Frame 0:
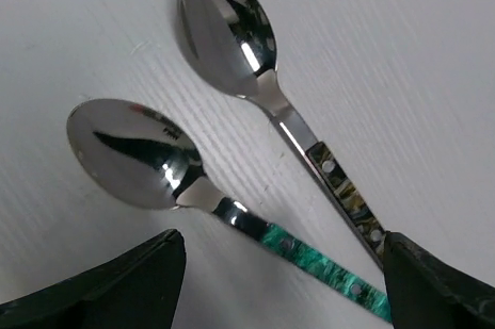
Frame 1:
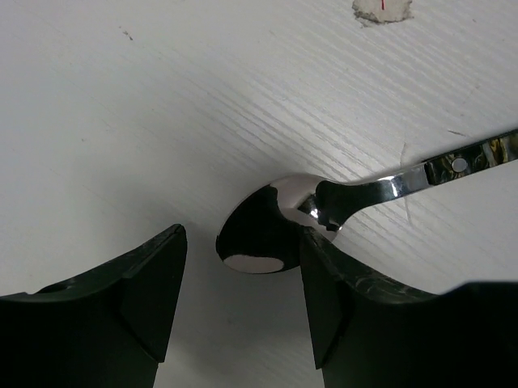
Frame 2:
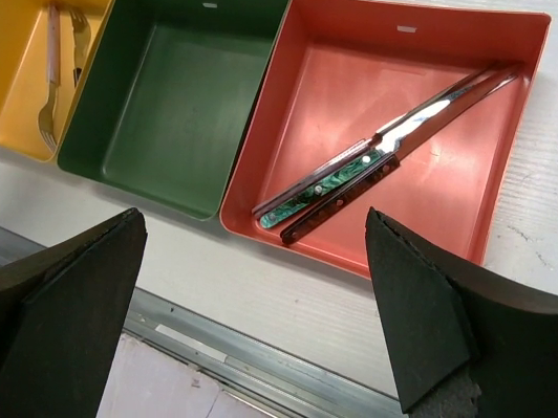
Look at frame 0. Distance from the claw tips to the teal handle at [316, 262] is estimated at 0.07 metres.
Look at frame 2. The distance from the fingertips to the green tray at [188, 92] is 0.30 metres.
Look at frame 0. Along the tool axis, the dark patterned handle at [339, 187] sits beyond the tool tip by 0.06 metres.
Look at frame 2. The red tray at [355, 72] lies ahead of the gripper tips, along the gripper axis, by 0.22 metres.
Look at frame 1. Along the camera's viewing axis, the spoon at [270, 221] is 0.15 metres out.
